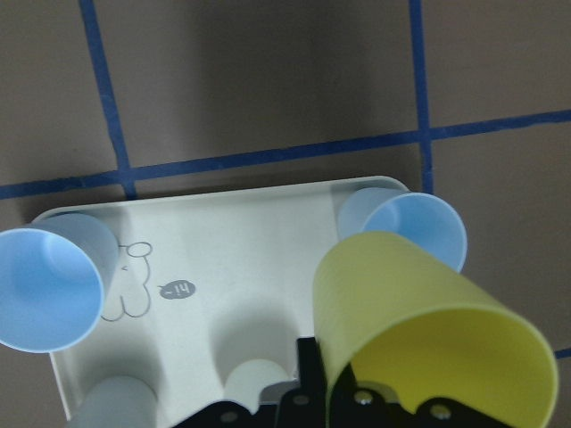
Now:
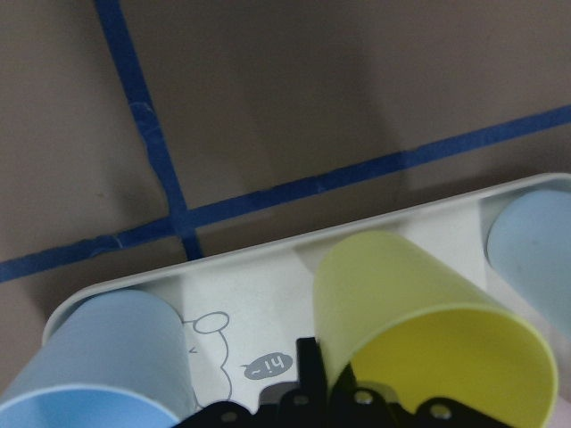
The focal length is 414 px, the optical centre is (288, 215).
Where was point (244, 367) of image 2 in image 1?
[160, 288]
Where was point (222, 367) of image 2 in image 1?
[144, 285]
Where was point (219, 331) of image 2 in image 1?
[144, 257]
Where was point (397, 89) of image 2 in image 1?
[274, 108]
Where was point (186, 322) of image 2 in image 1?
[121, 246]
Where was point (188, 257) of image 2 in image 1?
[128, 198]
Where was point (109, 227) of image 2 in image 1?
[78, 172]
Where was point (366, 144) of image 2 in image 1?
[252, 141]
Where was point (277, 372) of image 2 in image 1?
[184, 295]
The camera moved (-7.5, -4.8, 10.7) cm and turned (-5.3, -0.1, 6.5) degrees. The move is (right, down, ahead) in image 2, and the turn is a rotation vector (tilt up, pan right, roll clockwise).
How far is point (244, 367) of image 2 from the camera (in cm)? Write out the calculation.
In image 1: (160, 288)
Lens distortion: small
With the camera's turn undone = (160, 288) rotated by (5.3, 0.1, -6.5) degrees = (169, 263)
Disparity in y = 263 - 367 = -104 px
Pixels from centre = 263 - 215 = 48 px
Depth = (focal length × move down - pixels from centre × move ahead) / disparity = (414 × (-4.8) - 48 × 10.7) / (-104) = (-1987.2 - 513.6) / (-104) = -2500.8 / (-104) = 24.0 cm
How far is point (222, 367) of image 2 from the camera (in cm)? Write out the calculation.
In image 1: (144, 285)
Lens distortion: small
With the camera's turn undone = (144, 285) rotated by (5.3, 0.1, -6.5) degrees = (153, 262)
Disparity in y = 262 - 367 = -105 px
Pixels from centre = 262 - 215 = 47 px
Depth = (focal length × move down - pixels from centre × move ahead) / disparity = (414 × (-4.8) - 47 × 10.7) / (-105) = (-1987.2 - 502.9) / (-105) = -2490.1 / (-105) = 23.7 cm
